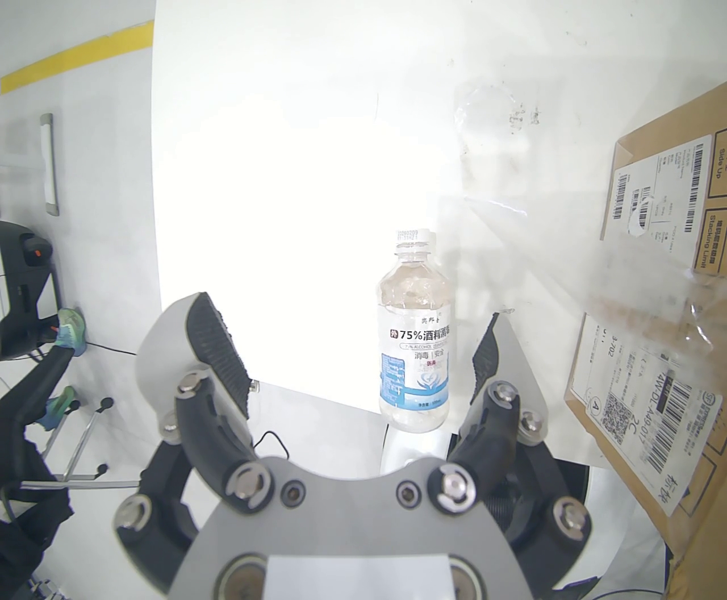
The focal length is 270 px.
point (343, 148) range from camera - 10.3 inches.
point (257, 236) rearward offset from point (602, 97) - 4.5 inches.
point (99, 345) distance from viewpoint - 54.5 inches.
